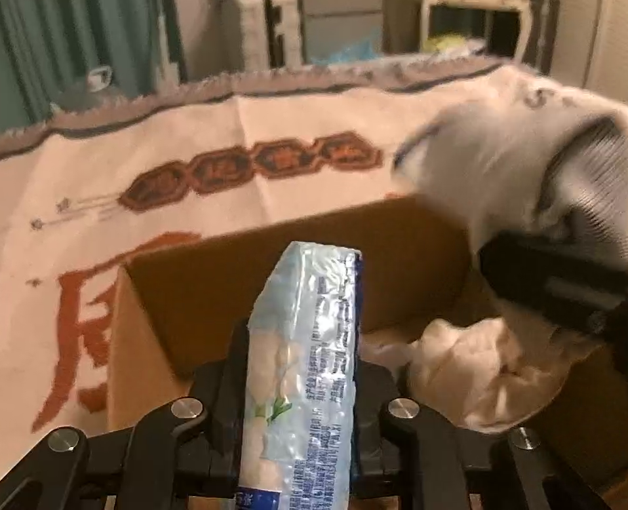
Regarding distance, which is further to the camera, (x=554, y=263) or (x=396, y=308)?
(x=396, y=308)

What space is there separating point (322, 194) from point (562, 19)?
2548mm

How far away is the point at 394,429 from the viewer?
72mm

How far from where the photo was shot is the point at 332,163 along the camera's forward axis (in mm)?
381

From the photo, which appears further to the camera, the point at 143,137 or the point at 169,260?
the point at 143,137

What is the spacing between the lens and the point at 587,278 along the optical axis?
0.069 metres

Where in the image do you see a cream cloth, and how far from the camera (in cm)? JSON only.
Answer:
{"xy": [474, 364], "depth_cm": 16.2}

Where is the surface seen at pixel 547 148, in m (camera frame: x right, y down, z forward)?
(0.054, -0.023, 0.079)

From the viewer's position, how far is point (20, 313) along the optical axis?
258 millimetres

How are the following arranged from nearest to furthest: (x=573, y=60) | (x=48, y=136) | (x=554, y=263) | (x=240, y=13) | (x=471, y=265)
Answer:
1. (x=554, y=263)
2. (x=471, y=265)
3. (x=48, y=136)
4. (x=240, y=13)
5. (x=573, y=60)

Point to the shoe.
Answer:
(520, 169)

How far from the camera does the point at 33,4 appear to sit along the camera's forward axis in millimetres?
1296

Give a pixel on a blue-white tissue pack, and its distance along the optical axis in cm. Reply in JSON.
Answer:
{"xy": [300, 398], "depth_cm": 7.2}

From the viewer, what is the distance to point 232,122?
16.64 inches

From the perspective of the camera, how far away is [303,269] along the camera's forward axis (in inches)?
3.43

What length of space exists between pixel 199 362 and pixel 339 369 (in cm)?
17.9

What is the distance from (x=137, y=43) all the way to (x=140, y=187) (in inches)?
69.69

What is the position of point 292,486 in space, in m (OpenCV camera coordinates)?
(-0.003, 0.041, 0.064)

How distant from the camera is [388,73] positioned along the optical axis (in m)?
0.539

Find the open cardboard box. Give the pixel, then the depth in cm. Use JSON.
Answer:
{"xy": [185, 301], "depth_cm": 20.0}

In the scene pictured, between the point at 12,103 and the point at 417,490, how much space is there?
6.996ft
